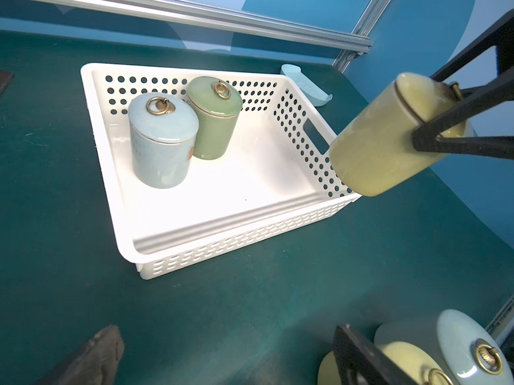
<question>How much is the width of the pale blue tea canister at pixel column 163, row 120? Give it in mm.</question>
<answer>Just about 72 millimetres.</answer>
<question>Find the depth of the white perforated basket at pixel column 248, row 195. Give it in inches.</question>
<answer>Somewhere near 13.3 inches.</answer>
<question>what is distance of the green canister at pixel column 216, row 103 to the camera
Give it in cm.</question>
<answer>That's 28.6 centimetres.</answer>
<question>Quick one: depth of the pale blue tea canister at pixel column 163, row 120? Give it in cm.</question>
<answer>Looks like 23.9 centimetres.</answer>
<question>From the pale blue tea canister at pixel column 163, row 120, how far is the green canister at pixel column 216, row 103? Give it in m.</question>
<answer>0.080 metres or so.</answer>
